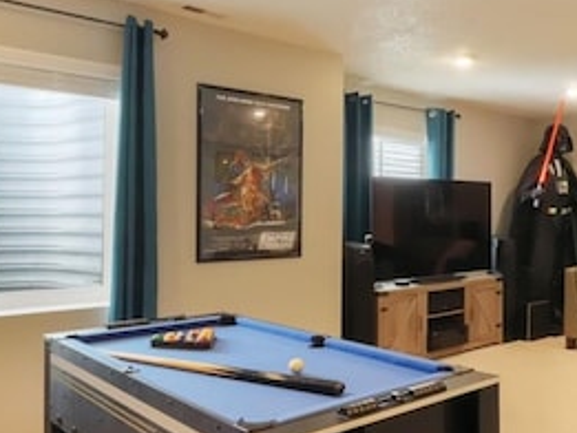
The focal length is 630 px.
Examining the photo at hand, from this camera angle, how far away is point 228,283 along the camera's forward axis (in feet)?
13.5

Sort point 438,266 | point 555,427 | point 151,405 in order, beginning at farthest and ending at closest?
point 438,266 > point 555,427 > point 151,405

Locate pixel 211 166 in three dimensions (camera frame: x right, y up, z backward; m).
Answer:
(-0.42, 0.30, -4.01)

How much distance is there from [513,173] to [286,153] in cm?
336

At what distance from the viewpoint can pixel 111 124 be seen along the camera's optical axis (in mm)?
3822

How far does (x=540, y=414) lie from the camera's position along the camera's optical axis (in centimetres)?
363

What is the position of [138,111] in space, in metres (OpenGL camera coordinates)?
(-0.75, 0.56, -3.66)

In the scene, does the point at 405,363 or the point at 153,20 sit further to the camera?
the point at 153,20

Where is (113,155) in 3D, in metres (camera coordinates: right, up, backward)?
(-0.90, 0.34, -3.80)

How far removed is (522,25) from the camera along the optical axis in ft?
11.5

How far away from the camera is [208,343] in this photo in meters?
2.34

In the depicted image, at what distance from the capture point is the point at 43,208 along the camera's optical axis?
12.2 feet

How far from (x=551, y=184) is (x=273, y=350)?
465 centimetres

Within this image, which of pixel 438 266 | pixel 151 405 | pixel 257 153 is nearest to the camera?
pixel 151 405

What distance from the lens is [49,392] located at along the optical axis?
2.49m

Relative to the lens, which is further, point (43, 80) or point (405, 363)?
point (43, 80)

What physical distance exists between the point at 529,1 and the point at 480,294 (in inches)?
120

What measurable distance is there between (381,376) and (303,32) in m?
2.74

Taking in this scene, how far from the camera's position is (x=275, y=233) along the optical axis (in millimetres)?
4263

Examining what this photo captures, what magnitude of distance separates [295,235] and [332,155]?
638 millimetres

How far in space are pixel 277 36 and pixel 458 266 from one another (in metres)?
2.59

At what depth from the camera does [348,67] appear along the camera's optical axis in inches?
195

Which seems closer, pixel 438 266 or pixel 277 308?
pixel 277 308
